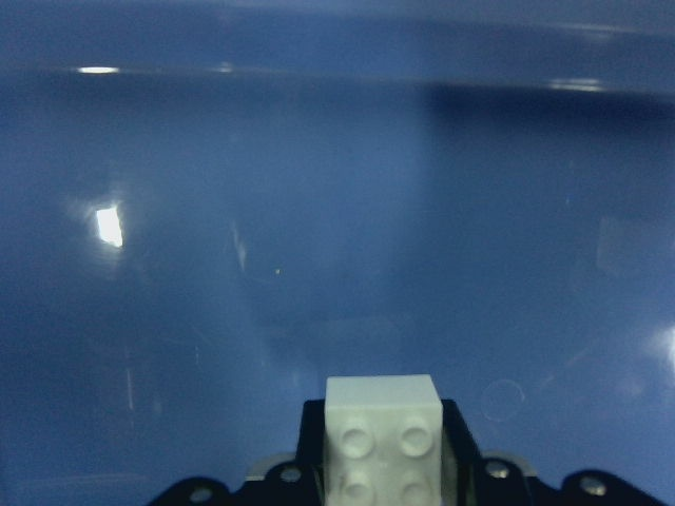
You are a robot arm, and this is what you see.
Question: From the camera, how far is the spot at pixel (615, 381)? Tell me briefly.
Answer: The depth is 18.2 cm.

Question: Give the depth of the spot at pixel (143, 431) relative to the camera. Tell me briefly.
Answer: Around 16.3 cm.

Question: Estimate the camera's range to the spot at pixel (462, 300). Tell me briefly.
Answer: About 16.7 cm from the camera.

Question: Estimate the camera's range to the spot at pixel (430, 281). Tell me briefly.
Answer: 16.5 cm or so.

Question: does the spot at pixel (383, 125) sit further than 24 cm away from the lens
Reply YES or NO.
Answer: NO.

